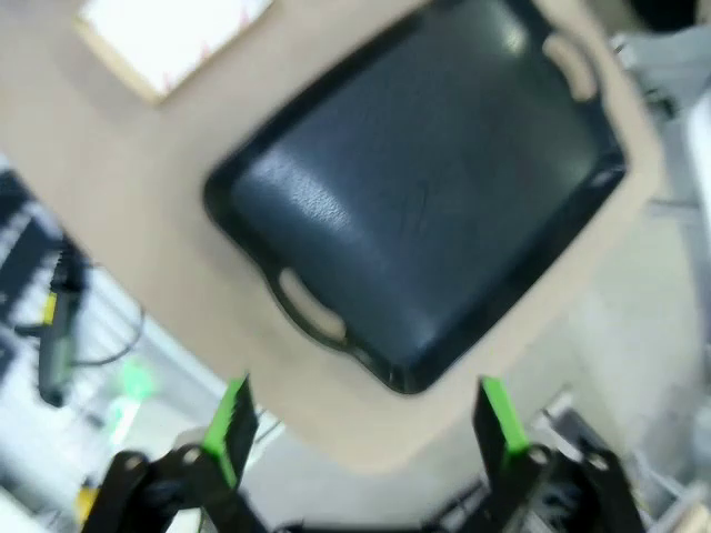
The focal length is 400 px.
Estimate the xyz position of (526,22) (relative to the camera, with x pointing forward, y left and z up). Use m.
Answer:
(0.344, -0.181, 0.269)

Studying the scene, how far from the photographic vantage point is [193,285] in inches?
13.37

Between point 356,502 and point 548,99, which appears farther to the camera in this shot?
point 356,502

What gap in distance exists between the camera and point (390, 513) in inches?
63.53

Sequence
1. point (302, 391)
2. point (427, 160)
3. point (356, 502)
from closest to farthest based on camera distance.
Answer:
point (427, 160) → point (302, 391) → point (356, 502)

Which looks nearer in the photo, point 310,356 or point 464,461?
point 310,356

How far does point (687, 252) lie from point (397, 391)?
7.630 feet

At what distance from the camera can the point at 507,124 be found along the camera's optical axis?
36.8cm

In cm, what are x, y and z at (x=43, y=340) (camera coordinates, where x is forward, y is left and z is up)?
(40.2, 40.0, -8.4)

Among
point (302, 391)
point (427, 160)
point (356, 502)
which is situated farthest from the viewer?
point (356, 502)

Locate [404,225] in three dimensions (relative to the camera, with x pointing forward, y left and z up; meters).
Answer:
(0.366, -0.045, 0.045)

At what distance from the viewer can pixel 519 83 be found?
36.0 centimetres

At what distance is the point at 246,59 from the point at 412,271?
246 mm

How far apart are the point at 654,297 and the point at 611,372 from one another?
1.551ft

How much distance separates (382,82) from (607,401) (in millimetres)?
2188

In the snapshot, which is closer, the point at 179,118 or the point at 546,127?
the point at 179,118

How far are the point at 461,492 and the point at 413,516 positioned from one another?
0.257 meters

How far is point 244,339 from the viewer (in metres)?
0.362

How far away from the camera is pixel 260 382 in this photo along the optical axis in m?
0.376

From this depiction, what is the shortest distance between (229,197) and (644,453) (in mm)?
3134

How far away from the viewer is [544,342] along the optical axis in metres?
1.593

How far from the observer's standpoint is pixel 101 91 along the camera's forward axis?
27.7 centimetres

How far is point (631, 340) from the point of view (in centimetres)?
176.0
